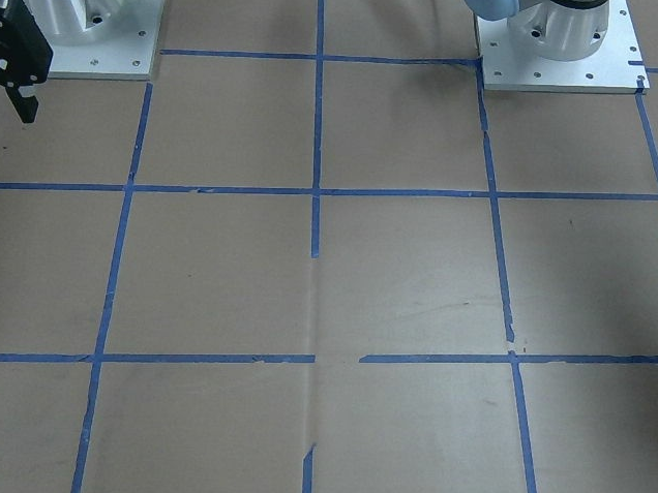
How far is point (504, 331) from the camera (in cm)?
88.0
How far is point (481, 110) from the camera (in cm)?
105.5
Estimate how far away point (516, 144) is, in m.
1.032
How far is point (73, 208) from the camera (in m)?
0.942
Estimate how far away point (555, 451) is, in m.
0.812
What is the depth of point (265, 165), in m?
0.988
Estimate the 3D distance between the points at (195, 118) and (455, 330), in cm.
47.8
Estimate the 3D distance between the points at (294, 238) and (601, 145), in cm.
46.2
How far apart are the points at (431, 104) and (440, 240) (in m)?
0.227
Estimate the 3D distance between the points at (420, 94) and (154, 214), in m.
0.418
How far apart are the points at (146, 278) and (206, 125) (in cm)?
25.1
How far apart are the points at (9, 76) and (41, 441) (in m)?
0.460
